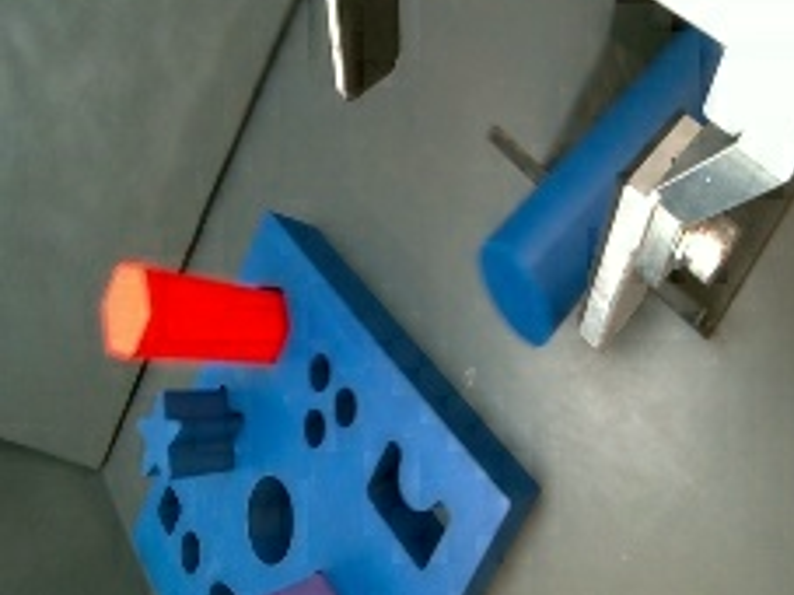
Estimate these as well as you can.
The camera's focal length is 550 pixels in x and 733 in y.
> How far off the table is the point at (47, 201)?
The point at (47, 201) is 0.091 m above the table.
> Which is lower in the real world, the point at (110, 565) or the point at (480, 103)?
Of the point at (110, 565) and the point at (480, 103), the point at (480, 103) is lower.
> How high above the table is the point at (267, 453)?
Relative to the table, the height of the point at (267, 453) is 0.049 m.
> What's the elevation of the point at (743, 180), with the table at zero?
The point at (743, 180) is 0.213 m above the table.
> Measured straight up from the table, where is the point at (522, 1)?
Measured up from the table, the point at (522, 1) is at 0.000 m.
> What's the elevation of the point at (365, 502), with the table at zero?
Relative to the table, the height of the point at (365, 502) is 0.049 m.
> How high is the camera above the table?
The lens's height over the table is 0.319 m.
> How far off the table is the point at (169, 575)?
Measured up from the table, the point at (169, 575) is at 0.049 m.
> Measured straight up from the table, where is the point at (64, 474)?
Measured up from the table, the point at (64, 474) is at 0.030 m.
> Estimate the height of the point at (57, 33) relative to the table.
Measured up from the table, the point at (57, 33) is at 0.115 m.
